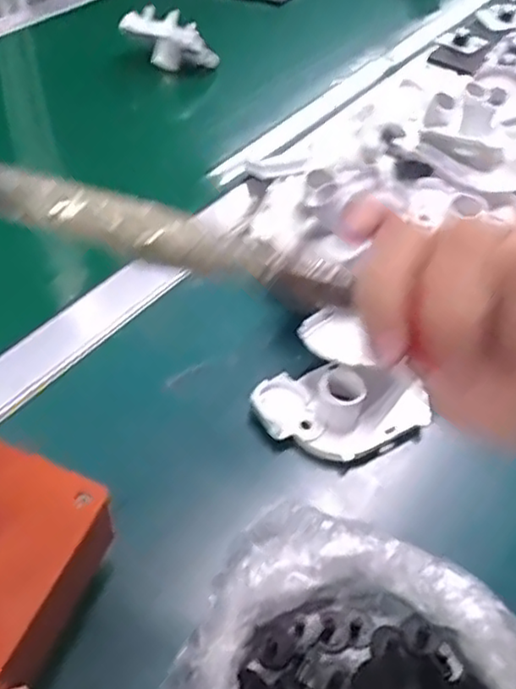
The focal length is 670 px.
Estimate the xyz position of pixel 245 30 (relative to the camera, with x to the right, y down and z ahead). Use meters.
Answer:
(-0.016, -0.417, 0.862)

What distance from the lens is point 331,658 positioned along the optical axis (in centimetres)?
34.4

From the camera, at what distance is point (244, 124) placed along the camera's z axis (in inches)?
38.06

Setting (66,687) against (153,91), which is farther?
(153,91)

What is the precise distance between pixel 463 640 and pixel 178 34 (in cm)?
59.9

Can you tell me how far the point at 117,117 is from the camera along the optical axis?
95.5 centimetres

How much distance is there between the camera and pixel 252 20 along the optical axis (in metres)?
0.849

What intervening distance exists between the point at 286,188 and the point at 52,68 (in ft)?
1.788

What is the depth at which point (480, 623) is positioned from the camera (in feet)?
1.115

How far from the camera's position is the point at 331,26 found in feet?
2.946

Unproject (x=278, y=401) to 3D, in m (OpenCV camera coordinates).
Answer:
(0.013, 0.035, 0.419)

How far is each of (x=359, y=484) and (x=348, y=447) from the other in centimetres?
2.4

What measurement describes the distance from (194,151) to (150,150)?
0.069 meters

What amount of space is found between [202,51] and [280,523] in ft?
1.709

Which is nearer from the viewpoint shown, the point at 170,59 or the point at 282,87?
the point at 170,59

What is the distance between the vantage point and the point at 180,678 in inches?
12.56

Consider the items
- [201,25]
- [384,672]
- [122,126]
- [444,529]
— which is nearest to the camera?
[384,672]

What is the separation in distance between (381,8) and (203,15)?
0.249 m

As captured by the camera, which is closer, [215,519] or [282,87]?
[215,519]

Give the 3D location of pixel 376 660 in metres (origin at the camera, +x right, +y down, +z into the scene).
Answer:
(0.059, 0.156, 0.343)

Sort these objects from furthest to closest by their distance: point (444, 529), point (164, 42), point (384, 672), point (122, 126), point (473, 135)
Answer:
point (122, 126)
point (164, 42)
point (473, 135)
point (444, 529)
point (384, 672)

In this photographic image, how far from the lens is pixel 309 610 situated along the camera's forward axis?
359mm

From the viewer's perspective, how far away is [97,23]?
0.853 metres
